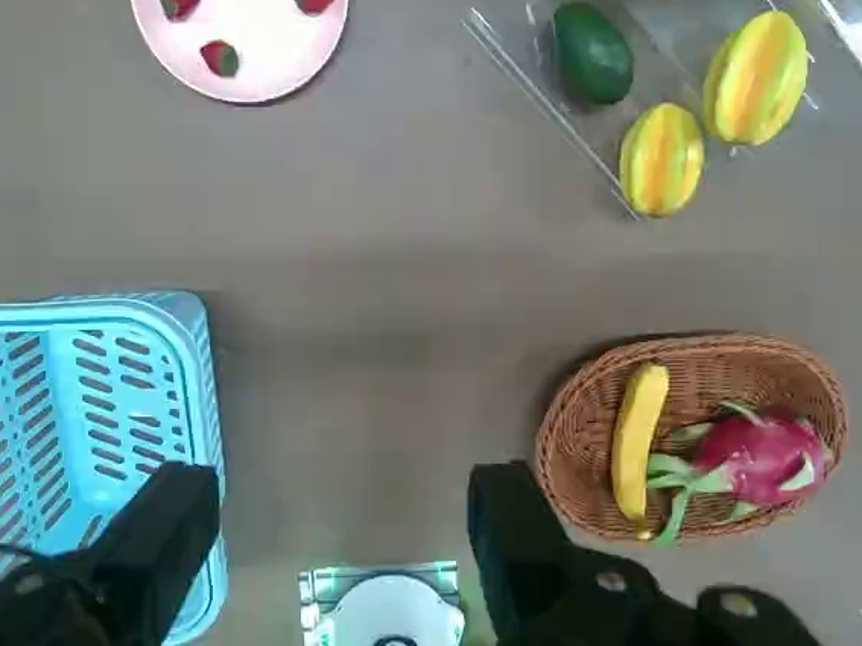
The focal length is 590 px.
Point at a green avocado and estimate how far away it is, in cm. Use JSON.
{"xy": [595, 60], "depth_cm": 50.9}
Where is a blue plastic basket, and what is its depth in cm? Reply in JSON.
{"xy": [40, 409], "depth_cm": 60.6}
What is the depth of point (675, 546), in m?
0.749
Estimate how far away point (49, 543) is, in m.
0.603
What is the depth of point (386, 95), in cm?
58.7
